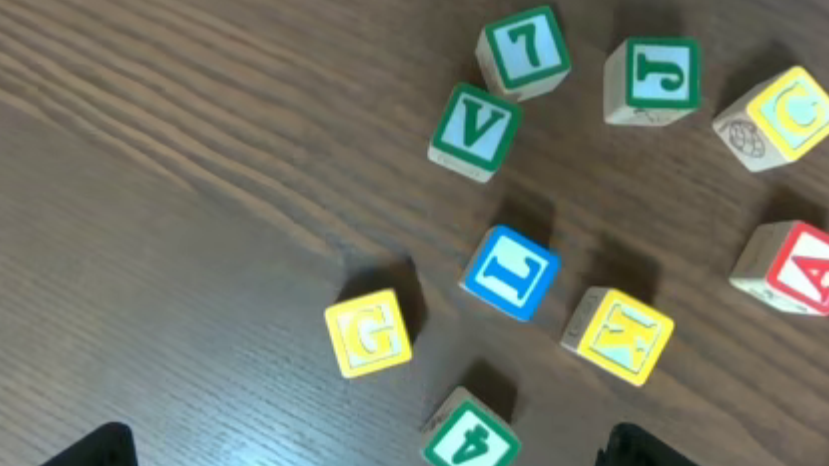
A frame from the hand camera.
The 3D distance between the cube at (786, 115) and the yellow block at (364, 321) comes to 191 millimeters.
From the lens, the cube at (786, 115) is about 262 millimeters away.
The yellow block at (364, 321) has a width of 30 millimeters.
